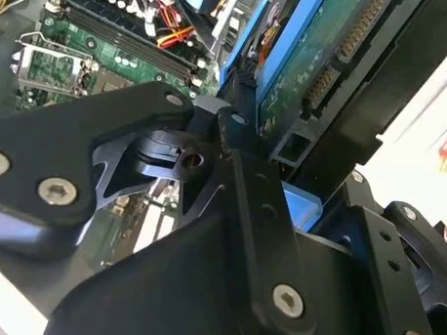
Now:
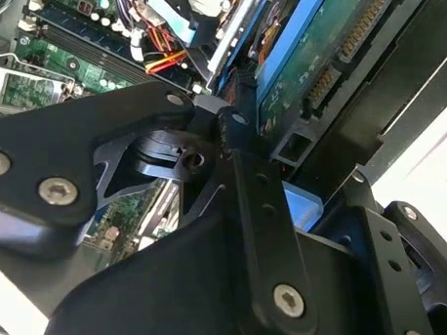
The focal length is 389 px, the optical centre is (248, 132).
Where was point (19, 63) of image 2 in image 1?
[44, 41]
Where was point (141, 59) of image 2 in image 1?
[153, 34]
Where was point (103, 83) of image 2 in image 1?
[118, 60]
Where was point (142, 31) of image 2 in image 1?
[154, 10]
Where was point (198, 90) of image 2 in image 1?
[203, 66]
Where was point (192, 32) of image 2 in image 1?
[201, 0]
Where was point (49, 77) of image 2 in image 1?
[70, 54]
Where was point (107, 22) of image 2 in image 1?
[123, 5]
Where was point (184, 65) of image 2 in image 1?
[190, 43]
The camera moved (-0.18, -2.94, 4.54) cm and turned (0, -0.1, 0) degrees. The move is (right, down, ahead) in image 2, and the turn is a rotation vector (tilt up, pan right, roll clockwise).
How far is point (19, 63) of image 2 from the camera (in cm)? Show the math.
Same point in image 1: (44, 41)
Lens distortion: small
Without the rotation = (44, 41) rotated by (0, 0.1, 0) degrees = (45, 41)
Parallax in x = 45 − 19 = 26 px
Pixels from centre = 45 − 248 = -203 px
Depth = (focal length × move right − pixels from centre × move ahead) ÷ parallax = (389 × (-0.18) − (-203) × 4.54) ÷ 26 = (-70.02 − (-921.62)) ÷ 26 = 851.6 ÷ 26 = 32.8 cm
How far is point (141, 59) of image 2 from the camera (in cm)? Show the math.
Same point in image 1: (153, 34)
Lens distortion: small
Without the rotation = (153, 34) rotated by (0, 0.1, 0) degrees = (154, 34)
Parallax in y = 34 − 59 = -25 px
Pixels from centre = 34 − 132 = -98 px
Depth = (focal length × move down − pixels from centre × move ahead) ÷ parallax = (389 × (-2.94) − (-98) × 4.54) ÷ (-25) = (-1143.66 − (-444.92)) ÷ (-25) = -698.74 ÷ (-25) = 27.9 cm
